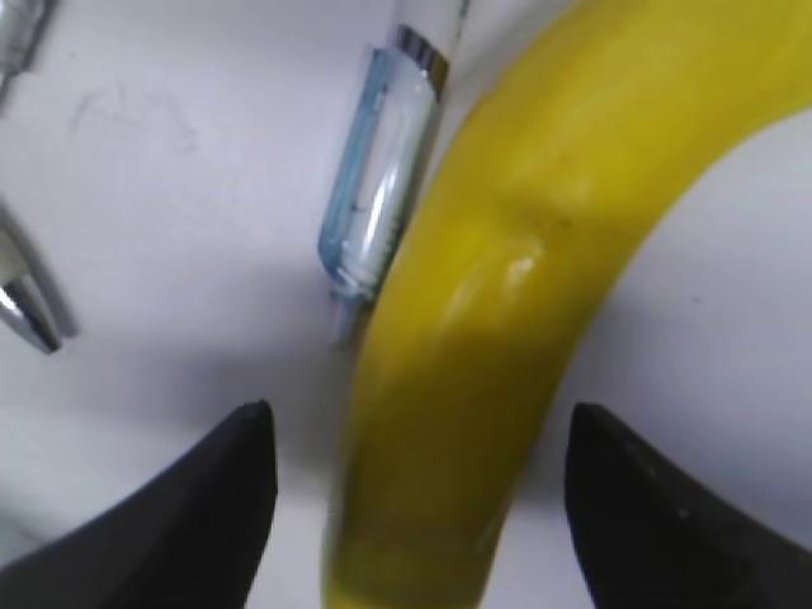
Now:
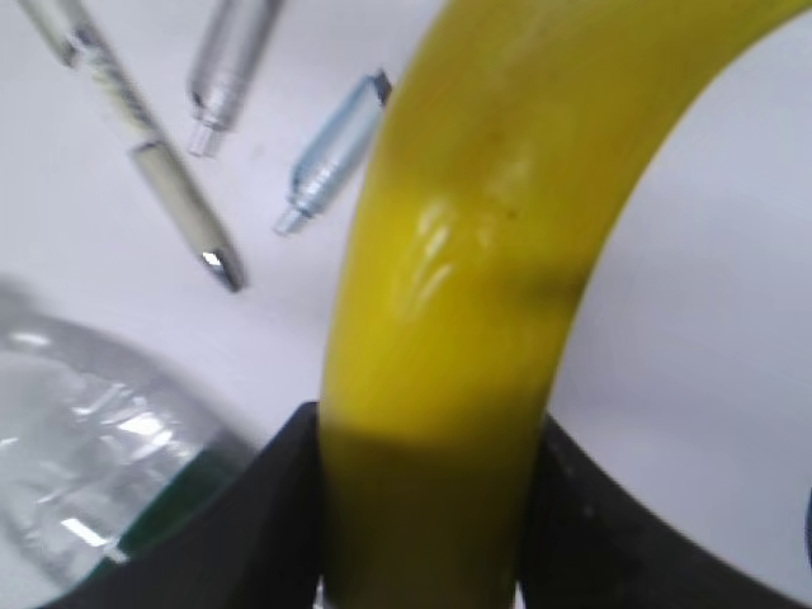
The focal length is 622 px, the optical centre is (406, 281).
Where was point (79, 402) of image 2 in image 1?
out of view
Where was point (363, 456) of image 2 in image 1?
moved
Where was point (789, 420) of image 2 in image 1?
out of view
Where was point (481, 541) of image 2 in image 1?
moved
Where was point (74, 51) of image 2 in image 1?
out of view
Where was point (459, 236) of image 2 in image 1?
moved
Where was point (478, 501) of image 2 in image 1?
moved
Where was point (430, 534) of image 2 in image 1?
moved
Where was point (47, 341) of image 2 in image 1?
out of view
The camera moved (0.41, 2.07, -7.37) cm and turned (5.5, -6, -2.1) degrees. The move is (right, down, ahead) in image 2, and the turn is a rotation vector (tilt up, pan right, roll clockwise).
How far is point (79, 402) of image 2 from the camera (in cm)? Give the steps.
Same point in image 1: out of view, so can't triangulate
Estimated depth ≈ 21.4 cm
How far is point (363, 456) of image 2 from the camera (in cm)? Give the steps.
Same point in image 1: it moved, so can't triangulate
Estimated depth ≈ 8.6 cm
